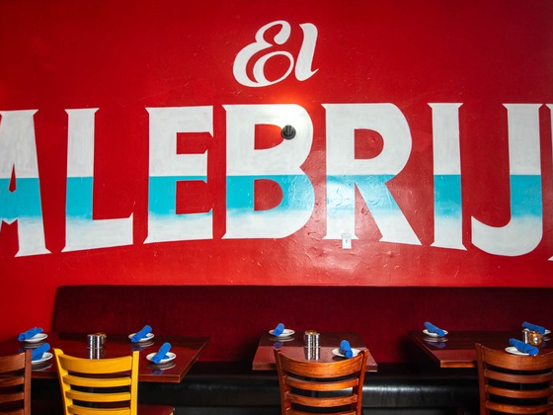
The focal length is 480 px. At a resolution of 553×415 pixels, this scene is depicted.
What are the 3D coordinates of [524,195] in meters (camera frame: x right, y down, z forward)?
(1.98, -0.10, 3.76)

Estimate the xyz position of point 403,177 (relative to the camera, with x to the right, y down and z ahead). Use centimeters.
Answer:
(102, -24, 382)

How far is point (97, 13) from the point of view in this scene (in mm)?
4114

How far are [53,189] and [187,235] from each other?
1.18m

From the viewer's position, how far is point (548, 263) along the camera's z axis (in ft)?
12.3

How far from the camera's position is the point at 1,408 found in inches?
99.7

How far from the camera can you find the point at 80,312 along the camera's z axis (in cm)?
383

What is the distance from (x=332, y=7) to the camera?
13.0ft

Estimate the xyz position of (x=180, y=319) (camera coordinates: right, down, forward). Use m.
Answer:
(-0.75, 0.87, 3.77)

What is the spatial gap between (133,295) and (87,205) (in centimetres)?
85

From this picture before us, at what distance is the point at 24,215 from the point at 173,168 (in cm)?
130

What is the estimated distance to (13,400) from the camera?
2455 mm

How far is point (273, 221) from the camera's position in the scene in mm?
3879

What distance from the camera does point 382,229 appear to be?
3.83 meters

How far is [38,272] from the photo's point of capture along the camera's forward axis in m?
4.03

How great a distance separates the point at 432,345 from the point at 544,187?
1.72 metres

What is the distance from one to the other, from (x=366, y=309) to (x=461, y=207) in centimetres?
111

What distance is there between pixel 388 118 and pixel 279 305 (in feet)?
5.71
